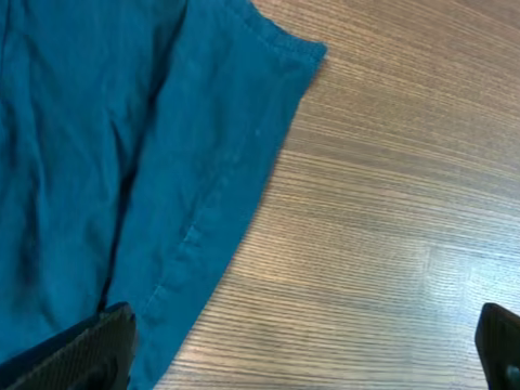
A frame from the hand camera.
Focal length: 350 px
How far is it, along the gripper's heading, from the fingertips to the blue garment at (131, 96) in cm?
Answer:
11.0 centimetres.
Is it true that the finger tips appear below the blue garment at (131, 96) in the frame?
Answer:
Yes.
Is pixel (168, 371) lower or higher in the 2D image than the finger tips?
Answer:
Lower.
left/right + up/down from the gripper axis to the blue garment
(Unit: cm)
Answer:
Left: 8.9 centimetres, up: 3.9 centimetres.
